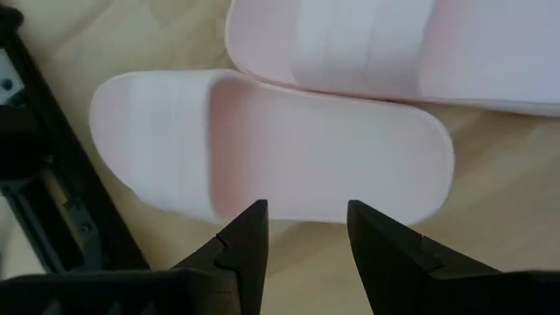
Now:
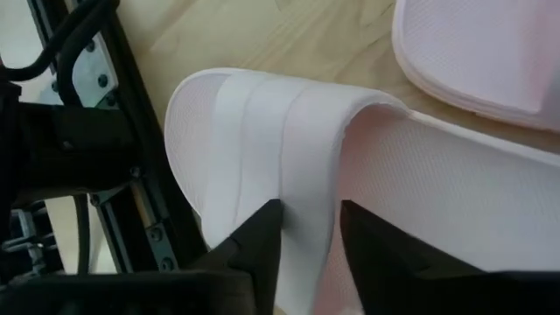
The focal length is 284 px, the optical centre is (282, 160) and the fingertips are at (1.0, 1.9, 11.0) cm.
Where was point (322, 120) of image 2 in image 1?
[195, 91]
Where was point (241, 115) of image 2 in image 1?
[146, 102]
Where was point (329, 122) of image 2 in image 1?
[200, 92]
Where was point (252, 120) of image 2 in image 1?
[154, 103]
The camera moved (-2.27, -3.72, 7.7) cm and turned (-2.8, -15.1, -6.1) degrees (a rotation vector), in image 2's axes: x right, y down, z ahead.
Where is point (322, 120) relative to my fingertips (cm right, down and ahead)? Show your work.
Same point in image 1: (195, 91)
Lens distortion: small
Without the rotation = (195, 91) rotated by (2.8, 15.1, 6.1) degrees = (280, 74)
Parallax in y = 74 - 120 = -46 px
Pixels from centre = 74 - 160 = -86 px
Depth = (focal length * move down - pixels from centre * move ahead) / parallax = (284 * (-3.72) - (-86) * 7.7) / (-46) = (-1056.48 - (-662.2)) / (-46) = -394.28 / (-46) = 8.6 cm
Right of the camera = (x - centre x) * depth / focal length = (322 - 282) * 8.6 / 284 = 1.2 cm
Down from the camera = (y - centre y) * depth / focal length = (120 - 160) * 8.6 / 284 = -1.2 cm
Offset = (right, down, depth) - fingertips = (1.2, -1.2, 8.6) - (1.0, 1.9, 11.0) = (0.2, -3.1, -2.4) cm
Between the fingers? no
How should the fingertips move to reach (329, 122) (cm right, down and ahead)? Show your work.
Same point in image 1: (200, 92)
Lens distortion: small
Without the rotation = (200, 92) rotated by (2.8, 15.1, 6.1) degrees = (284, 76)
Parallax in y = 76 - 122 = -46 px
Pixels from centre = 76 - 160 = -84 px
Depth = (focal length * move down - pixels from centre * move ahead) / parallax = (284 * (-3.72) - (-84) * 7.7) / (-46) = (-1056.48 - (-646.8)) / (-46) = -409.68 / (-46) = 8.9 cm
Right of the camera = (x - centre x) * depth / focal length = (329 - 282) * 8.9 / 284 = 1.5 cm
Down from the camera = (y - centre y) * depth / focal length = (122 - 160) * 8.9 / 284 = -1.2 cm
Offset = (right, down, depth) - fingertips = (1.5, -1.2, 8.9) - (1.0, 1.9, 11.0) = (0.5, -3.1, -2.1) cm
Between the fingers? no
